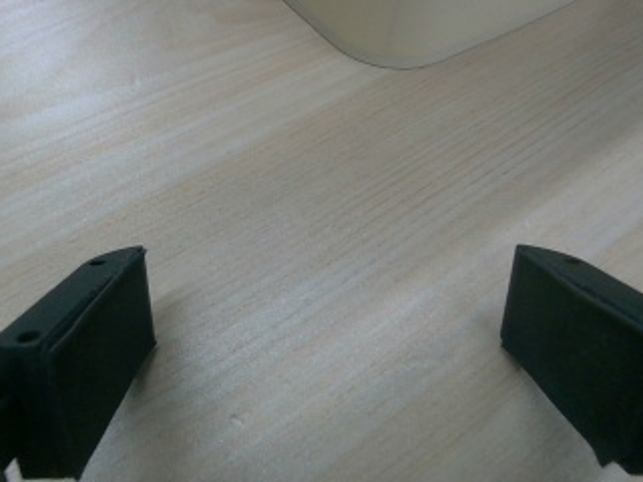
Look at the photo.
How long would a straight line from the point at [509, 450] to the point at [519, 215] be? I need it in cm.
6.2

Quick sanity check: the point at [519, 215] more than 8.9 cm out from the camera? (Y/N)
Y

Can you measure the point at [33, 290] to the point at [372, 272]? I need it in cm.
8.6

Please report the distance between the lens and the point at [33, 290]. I need it in cm.
10.5

